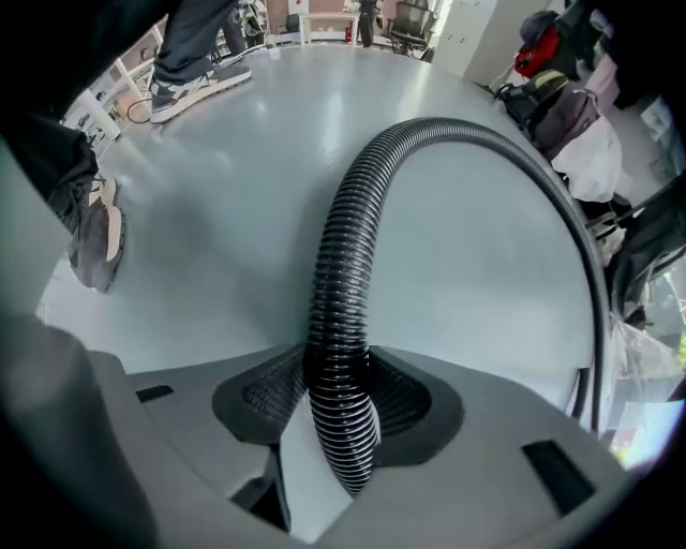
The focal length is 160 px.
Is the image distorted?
Yes, it has a strong fisheye curve with dark corners.
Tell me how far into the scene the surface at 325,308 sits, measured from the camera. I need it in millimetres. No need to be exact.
97 mm
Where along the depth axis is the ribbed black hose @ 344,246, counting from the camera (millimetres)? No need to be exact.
103 mm
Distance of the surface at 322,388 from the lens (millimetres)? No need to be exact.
88 mm
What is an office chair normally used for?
It is used for sitting on, usually at a desk.
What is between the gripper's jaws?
A ribbed black hose
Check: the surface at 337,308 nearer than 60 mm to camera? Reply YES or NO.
NO
